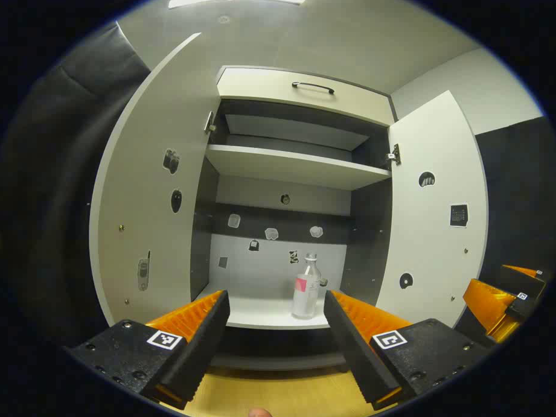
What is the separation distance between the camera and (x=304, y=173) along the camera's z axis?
530mm

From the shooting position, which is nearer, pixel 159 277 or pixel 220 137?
pixel 159 277

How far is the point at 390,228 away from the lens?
411 millimetres

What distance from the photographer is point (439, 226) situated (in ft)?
0.836

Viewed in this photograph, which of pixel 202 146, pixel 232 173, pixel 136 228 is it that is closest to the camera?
pixel 136 228

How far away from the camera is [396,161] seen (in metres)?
0.399

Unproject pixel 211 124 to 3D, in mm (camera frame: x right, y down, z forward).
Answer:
(-143, -207, 363)

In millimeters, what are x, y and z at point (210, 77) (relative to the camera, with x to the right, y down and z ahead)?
(-133, -292, 278)

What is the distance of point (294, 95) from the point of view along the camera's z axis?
412 millimetres

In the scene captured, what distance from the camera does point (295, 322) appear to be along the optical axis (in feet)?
1.276

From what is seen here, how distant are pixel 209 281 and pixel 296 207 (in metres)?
0.424

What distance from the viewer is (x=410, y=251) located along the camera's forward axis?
32.0 cm

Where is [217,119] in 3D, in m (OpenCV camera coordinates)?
(-0.151, -0.252, 0.419)

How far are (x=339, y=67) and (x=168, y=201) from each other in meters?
1.839

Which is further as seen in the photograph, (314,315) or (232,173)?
(232,173)

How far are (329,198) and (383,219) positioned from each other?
0.236 meters

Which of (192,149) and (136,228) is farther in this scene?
(192,149)

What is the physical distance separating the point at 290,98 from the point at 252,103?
9.7 centimetres

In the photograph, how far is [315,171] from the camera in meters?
0.502

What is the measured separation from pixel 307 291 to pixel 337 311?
1.041ft

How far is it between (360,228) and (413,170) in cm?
29.4

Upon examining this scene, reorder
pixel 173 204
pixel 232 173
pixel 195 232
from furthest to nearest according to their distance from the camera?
pixel 232 173 → pixel 195 232 → pixel 173 204

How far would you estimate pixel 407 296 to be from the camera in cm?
29.0
